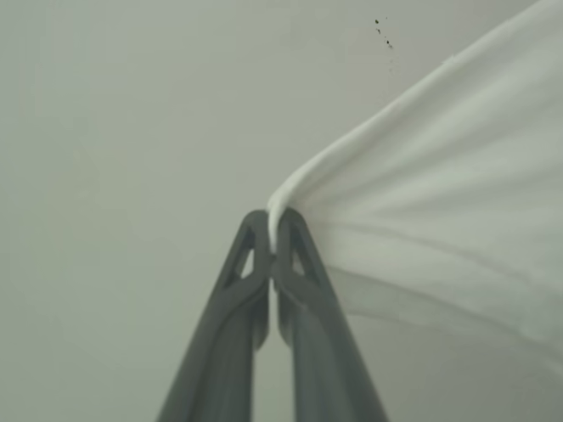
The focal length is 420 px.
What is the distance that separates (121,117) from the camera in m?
0.433

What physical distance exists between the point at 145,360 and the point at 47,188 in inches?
8.70

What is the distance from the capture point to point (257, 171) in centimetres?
44.0

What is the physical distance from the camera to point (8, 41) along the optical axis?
1.420 ft

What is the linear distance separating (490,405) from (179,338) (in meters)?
0.356

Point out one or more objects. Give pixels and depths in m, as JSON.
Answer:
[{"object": "pale plain wall", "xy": [2, 113], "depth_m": 0.443}]

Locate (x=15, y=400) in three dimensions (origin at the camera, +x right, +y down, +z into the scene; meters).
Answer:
(-0.317, 0.226, 0.495)

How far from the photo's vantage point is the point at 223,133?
0.435m

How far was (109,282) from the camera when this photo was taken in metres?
0.467

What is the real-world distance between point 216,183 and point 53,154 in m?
0.178

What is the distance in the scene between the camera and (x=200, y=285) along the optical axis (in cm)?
46.3

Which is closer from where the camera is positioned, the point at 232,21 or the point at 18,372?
the point at 232,21

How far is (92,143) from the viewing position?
1.439 ft

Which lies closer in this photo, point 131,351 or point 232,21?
point 232,21

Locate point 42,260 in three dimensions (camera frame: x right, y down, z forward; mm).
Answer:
(-267, 55, 462)

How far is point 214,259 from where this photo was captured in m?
0.459

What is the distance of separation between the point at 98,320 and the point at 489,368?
44.0 cm
